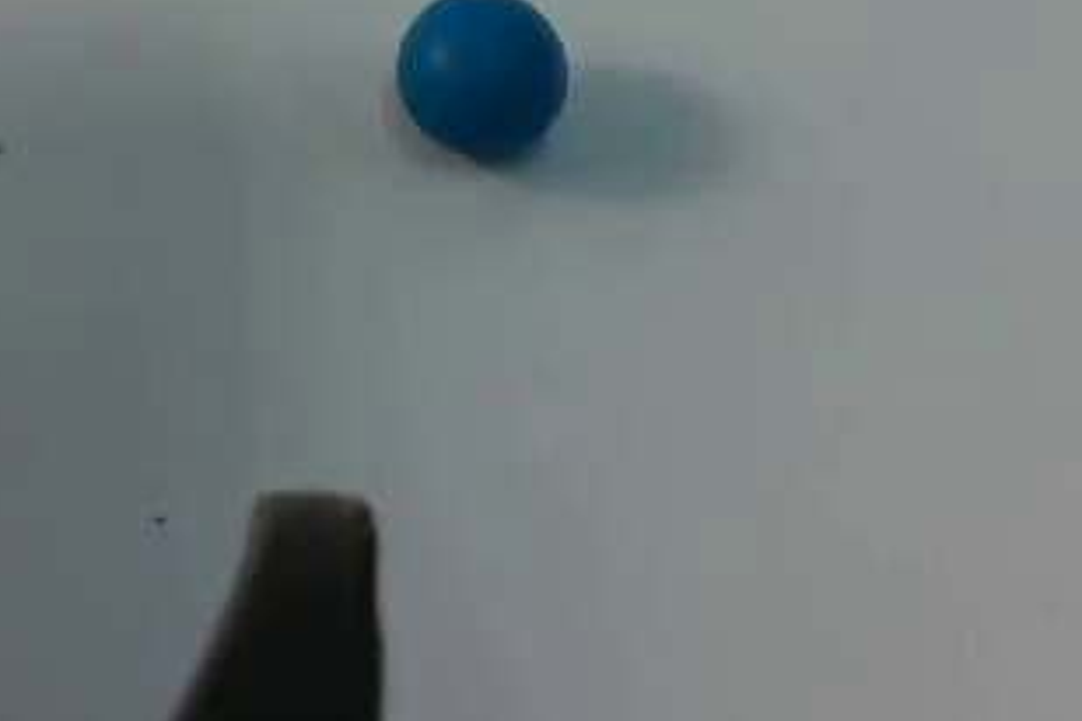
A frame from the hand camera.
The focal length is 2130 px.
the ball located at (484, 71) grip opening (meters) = 0.043
